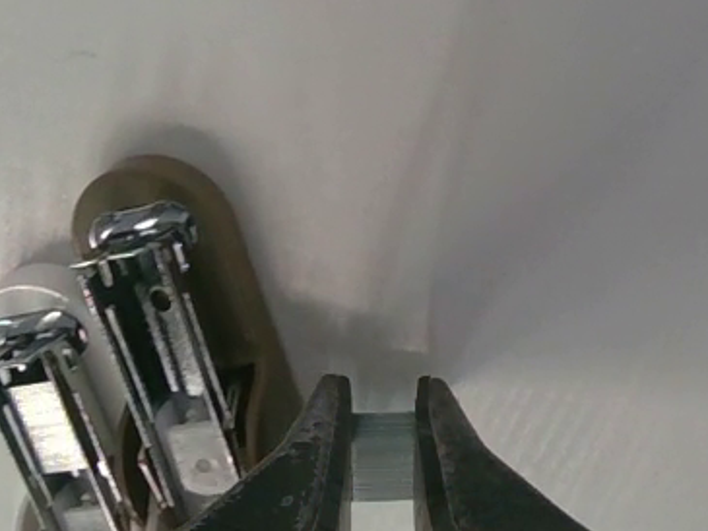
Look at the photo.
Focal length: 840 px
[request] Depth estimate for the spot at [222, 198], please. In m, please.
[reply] 0.14 meters, roughly.
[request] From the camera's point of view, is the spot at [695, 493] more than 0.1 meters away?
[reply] yes
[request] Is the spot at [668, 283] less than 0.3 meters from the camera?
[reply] yes
